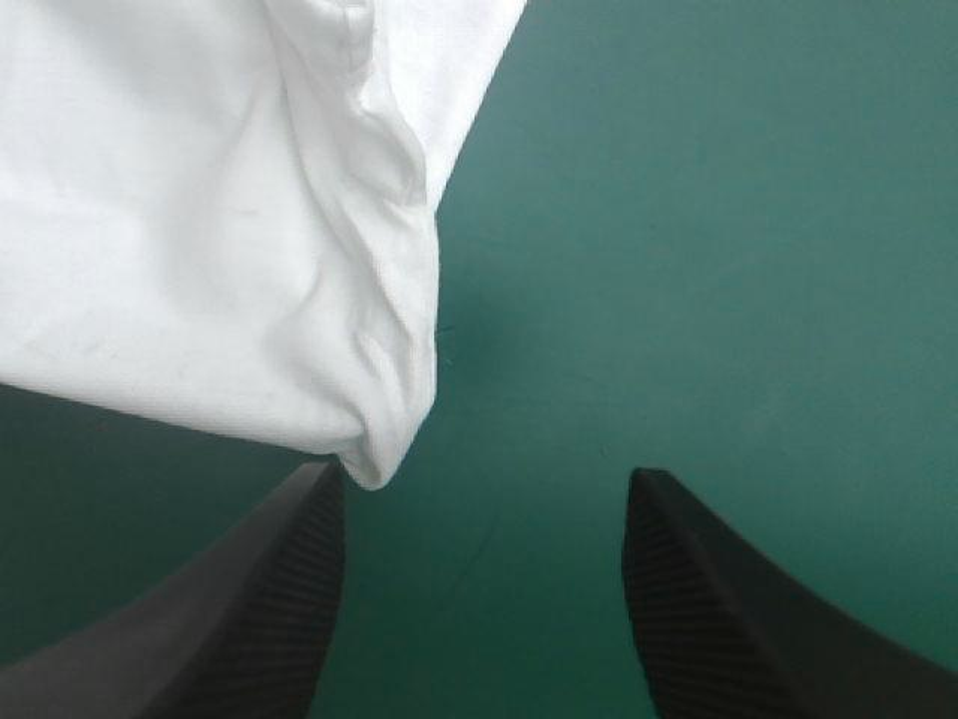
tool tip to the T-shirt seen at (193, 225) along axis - 96 mm
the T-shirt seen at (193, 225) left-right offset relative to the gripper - left: 79 mm
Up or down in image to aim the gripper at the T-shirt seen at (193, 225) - up
